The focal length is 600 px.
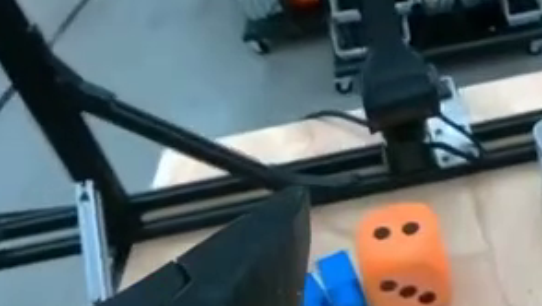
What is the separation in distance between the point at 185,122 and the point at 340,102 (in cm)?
66.4

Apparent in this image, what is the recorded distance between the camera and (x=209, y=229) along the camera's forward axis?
2.503ft

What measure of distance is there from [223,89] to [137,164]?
56.1 centimetres

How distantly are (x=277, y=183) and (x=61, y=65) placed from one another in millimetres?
263

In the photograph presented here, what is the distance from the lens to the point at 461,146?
69.7 cm

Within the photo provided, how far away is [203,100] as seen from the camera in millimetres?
2685

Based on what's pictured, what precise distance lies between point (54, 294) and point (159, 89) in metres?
1.124

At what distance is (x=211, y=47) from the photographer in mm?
3073

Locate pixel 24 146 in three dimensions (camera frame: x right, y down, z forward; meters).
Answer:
(-1.045, -0.038, 2.813)

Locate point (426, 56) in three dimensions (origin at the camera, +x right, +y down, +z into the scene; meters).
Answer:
(0.624, -0.388, 2.300)

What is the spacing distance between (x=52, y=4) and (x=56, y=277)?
2.591 m

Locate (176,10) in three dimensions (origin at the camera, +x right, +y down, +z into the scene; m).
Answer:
(-0.541, -0.845, 3.592)

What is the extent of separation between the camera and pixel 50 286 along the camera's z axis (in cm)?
206.4

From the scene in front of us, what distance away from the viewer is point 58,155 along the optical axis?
0.698m

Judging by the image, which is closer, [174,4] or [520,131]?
[520,131]

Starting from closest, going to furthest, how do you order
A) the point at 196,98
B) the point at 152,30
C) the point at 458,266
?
1. the point at 458,266
2. the point at 196,98
3. the point at 152,30

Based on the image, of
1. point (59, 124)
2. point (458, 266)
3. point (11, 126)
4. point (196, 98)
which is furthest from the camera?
point (11, 126)

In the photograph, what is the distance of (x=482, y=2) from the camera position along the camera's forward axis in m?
2.200

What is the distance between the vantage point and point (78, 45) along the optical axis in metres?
3.536

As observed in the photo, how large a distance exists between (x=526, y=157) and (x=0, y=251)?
26.26 inches

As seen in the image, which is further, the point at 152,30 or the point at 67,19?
the point at 67,19

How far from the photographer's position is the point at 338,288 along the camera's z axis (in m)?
0.555

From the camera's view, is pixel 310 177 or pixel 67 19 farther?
pixel 67 19
